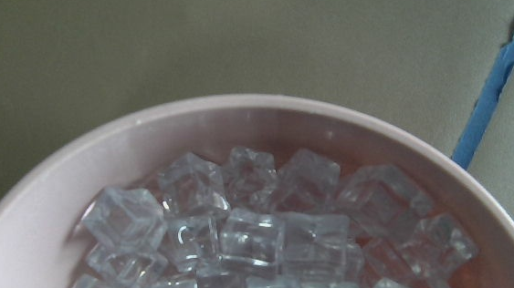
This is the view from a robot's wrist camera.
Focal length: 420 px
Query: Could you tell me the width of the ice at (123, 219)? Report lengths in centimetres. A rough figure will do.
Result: about 3 centimetres
